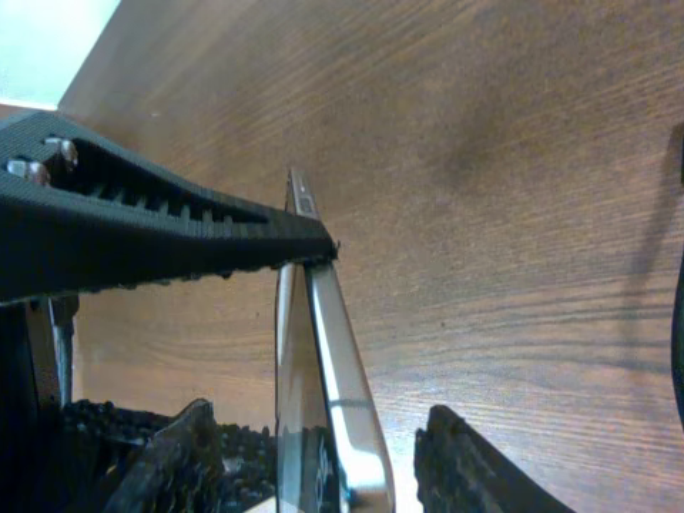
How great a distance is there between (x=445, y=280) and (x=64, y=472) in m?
0.178

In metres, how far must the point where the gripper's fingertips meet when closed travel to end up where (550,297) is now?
0.141

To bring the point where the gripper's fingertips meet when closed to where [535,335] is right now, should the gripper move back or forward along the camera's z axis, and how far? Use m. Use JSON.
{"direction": "forward", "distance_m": 0.110}

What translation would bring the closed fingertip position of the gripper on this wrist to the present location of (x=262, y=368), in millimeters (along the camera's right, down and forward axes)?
(-57, 52, 260)

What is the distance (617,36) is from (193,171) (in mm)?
349

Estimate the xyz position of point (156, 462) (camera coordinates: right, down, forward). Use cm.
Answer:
(-2.7, 3.0, 6.5)

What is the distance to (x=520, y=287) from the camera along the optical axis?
0.686 feet

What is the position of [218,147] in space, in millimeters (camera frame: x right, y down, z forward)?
(-105, -93, 391)

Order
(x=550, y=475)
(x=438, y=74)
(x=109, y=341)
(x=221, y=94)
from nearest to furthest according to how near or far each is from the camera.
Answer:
(x=550, y=475), (x=438, y=74), (x=221, y=94), (x=109, y=341)

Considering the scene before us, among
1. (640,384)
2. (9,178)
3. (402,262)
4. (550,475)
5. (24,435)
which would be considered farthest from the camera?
(402,262)

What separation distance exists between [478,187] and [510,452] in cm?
12.4

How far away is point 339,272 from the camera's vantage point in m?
0.291

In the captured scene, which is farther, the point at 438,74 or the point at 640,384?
the point at 438,74

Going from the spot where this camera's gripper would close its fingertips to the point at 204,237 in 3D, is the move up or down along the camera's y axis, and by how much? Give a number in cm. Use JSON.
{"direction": "up", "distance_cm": 3.8}

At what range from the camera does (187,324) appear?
446 millimetres

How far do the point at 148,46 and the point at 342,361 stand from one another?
51.6 cm

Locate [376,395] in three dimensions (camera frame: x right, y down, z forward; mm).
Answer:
(20, 82, 273)

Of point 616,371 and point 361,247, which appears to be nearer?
point 616,371

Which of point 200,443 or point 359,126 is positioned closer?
point 200,443

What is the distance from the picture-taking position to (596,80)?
0.603 ft

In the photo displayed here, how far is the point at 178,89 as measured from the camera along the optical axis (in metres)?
0.438

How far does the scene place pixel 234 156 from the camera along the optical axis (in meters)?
0.373

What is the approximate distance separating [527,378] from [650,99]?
0.399 feet

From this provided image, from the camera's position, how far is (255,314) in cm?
36.1

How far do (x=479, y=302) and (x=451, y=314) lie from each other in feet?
0.057

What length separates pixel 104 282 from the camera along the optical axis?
0.082 meters

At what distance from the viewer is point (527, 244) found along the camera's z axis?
0.677ft
